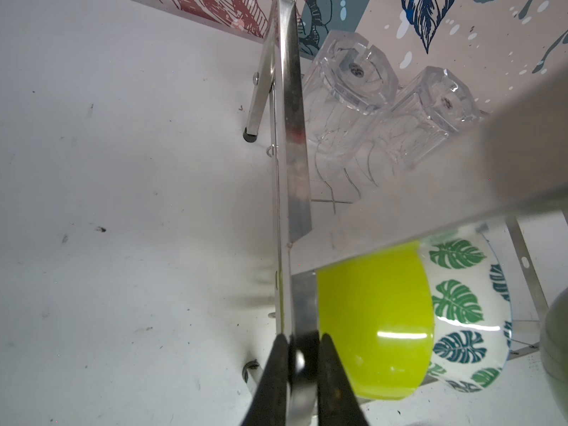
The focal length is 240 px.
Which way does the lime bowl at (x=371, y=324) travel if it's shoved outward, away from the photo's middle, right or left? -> right
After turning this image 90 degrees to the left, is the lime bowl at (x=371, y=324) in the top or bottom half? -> top
